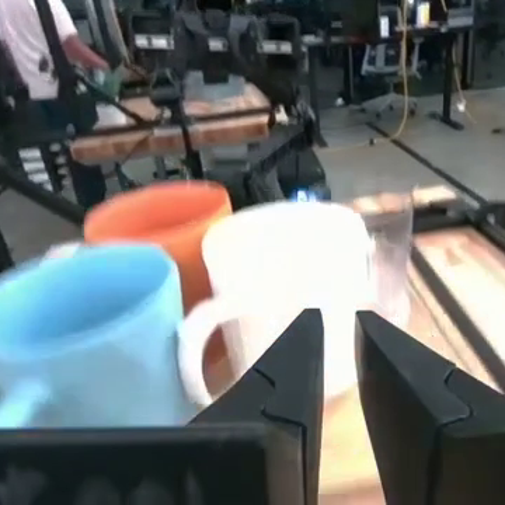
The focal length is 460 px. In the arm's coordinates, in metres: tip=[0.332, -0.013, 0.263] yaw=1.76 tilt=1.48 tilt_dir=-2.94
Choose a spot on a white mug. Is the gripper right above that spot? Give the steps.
White mug: pixel (279, 281)
Spot straight below the gripper: below the image
Offset right in the image ≈ -0.027 m
Offset up in the image ≈ 0.098 m
Image right, in the arm's axes = (cos(yaw), sin(yaw)) = (cos(1.76), sin(1.76)) = (-0.188, 0.982)
Image up, in the arm's axes = (-sin(yaw), cos(yaw)) = (-0.982, -0.188)
Move = offset right · image right + offset up · image up = -0.027 · (-0.188, 0.982) + 0.098 · (-0.982, -0.188) = (-0.091, -0.045) m
New position = tip + move = (0.332, -0.013) + (-0.091, -0.045) = (0.241, -0.058) m
Length of the move = √((-0.091)² + (-0.045)²) = 0.102 m
Lined up (within 0.02 m)? 0.102 ≥ 0.02, so no
